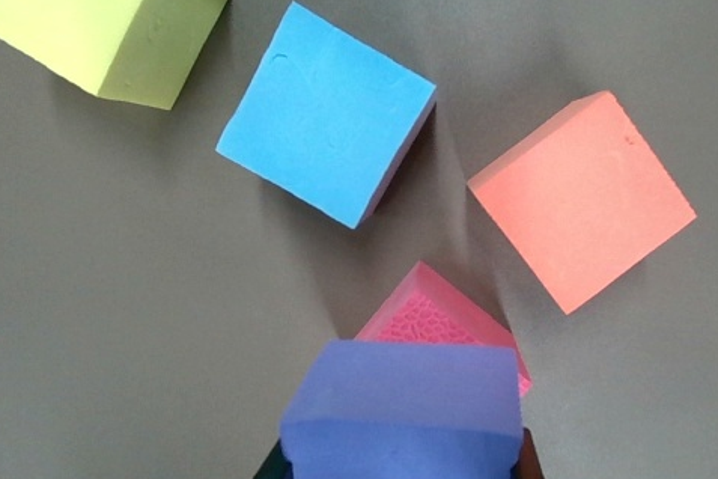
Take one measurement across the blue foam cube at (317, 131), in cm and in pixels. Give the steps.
Actual size: about 6.0 cm
Edges: (284, 189), (367, 46)
Size in the image = sqrt((367 - 284)^2 + (189 - 46)^2) = 165 px
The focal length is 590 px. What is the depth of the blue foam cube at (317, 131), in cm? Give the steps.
Distance from the camera = focal length * actual size / size in the image = 590 * 6.0 / 165 = 21.5 cm
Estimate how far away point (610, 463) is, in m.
0.300
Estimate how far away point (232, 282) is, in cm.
28.2
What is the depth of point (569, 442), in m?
0.298
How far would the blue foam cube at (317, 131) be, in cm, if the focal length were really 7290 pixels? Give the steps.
Distance from the camera = focal length * actual size / size in the image = 7290 * 6.0 / 165 = 265.1 cm
